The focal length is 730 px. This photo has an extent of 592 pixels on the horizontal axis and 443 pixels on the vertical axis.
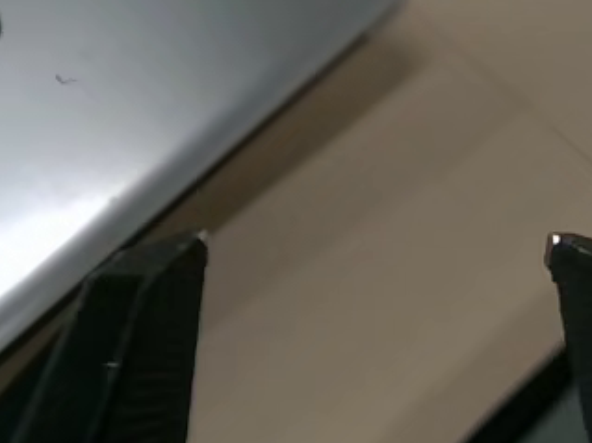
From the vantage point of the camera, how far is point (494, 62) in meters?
0.344

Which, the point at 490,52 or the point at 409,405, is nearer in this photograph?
the point at 409,405

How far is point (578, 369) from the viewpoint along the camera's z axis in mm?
95

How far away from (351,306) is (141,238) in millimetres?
78

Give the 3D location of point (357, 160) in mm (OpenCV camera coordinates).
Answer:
(25, -25, 303)

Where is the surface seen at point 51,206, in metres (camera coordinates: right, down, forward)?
(-0.081, -0.005, 0.243)

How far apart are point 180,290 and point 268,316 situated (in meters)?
0.171

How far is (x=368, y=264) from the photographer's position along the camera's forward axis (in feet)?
0.896

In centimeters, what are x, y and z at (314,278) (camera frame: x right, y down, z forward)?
(0.7, 2.1, 26.7)

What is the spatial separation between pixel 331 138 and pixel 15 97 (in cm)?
12.6

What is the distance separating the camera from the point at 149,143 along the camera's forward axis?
25.5 centimetres

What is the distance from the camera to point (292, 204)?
28.7 cm

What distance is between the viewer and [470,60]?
34.5 centimetres

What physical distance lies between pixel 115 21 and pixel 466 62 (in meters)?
0.166

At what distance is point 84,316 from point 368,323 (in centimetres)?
19.2

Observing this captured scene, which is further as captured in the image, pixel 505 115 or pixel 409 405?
pixel 505 115

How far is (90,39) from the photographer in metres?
0.267

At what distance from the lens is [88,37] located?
268 mm

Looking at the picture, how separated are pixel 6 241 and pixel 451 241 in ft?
0.523

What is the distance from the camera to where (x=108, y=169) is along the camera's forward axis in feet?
0.820
